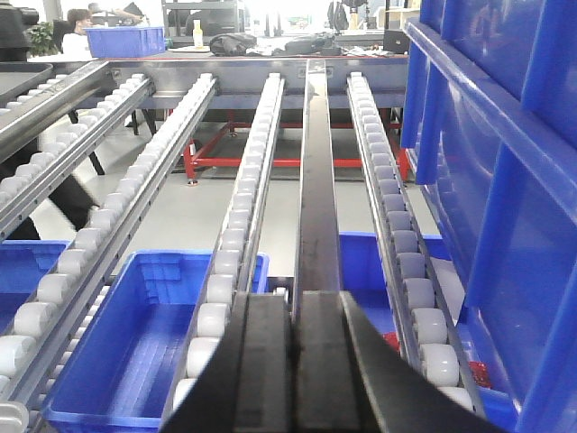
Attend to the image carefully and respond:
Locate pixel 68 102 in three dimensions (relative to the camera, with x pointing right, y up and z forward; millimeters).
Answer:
(-408, 184, 832)

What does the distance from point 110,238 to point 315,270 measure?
241 millimetres

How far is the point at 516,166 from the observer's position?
0.28 metres

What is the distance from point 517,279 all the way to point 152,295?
0.98 m

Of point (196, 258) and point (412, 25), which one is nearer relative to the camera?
point (412, 25)

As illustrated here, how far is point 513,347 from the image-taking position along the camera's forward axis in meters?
0.28

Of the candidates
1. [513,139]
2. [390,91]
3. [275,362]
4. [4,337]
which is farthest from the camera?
[390,91]

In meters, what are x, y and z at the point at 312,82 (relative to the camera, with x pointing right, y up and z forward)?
(0.051, 0.253, 0.945)

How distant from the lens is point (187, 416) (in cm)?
7.0

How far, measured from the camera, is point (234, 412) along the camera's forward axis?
0.236 ft

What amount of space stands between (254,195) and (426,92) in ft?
0.79

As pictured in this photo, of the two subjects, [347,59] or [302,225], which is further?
[347,59]

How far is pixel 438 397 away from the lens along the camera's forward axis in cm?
7.3

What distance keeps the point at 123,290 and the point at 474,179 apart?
85.7 cm

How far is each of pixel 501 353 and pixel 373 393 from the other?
0.863 feet

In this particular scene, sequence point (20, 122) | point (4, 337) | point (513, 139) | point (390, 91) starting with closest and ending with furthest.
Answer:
point (513, 139), point (4, 337), point (20, 122), point (390, 91)

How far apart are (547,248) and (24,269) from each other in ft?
3.75

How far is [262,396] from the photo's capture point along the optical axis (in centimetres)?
7.7

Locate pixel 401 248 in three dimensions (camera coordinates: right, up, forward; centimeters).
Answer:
(11.0, -4.6, 43.4)

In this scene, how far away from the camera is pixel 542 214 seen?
25.0 cm

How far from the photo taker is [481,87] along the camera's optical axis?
0.31 m

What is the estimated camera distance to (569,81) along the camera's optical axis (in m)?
0.23

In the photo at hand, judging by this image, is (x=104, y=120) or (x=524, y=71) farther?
(x=104, y=120)
